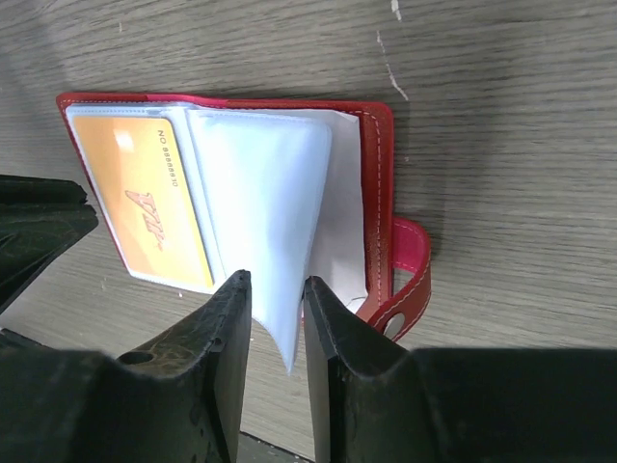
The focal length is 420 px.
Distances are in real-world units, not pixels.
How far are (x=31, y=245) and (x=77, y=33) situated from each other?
97 millimetres

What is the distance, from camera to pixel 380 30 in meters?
0.12

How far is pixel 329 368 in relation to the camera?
0.235 feet

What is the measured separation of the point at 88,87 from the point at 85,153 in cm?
3.0

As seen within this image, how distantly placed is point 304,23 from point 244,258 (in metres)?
0.09

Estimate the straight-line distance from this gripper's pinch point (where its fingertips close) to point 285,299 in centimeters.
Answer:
2.5

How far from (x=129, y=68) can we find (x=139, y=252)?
0.09 metres

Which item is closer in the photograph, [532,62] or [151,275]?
[532,62]

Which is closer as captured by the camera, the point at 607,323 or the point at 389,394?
the point at 389,394

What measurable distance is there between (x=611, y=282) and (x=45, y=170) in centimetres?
27.2

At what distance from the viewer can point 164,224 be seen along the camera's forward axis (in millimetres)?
188

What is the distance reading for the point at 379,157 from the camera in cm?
13.3

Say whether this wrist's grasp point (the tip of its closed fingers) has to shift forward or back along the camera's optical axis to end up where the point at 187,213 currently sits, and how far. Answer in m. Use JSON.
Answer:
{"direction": "forward", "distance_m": 0.029}

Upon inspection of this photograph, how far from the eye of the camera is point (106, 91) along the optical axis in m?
0.18

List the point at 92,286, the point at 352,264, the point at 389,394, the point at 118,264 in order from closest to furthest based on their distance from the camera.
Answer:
the point at 389,394
the point at 352,264
the point at 118,264
the point at 92,286

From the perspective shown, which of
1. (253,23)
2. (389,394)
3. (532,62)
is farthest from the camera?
(253,23)

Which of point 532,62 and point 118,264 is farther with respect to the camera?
point 118,264

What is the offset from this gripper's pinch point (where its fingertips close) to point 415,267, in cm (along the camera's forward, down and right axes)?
(0.1, -0.5, 5.0)

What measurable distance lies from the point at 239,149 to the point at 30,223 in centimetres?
10.8

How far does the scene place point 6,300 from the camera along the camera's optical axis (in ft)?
0.61

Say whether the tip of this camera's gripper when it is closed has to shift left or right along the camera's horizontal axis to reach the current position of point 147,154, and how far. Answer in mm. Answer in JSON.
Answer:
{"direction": "left", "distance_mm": 55}

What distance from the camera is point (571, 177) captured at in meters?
0.12

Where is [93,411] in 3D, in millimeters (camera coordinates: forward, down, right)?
(34, 15, -18)

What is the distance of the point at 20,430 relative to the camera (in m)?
0.03

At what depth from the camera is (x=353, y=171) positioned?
0.14 m

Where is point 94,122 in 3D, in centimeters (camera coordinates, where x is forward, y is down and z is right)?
(17.2, -4.6, -9.1)

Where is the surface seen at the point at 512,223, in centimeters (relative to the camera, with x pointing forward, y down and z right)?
(13.2, -0.3, 6.3)
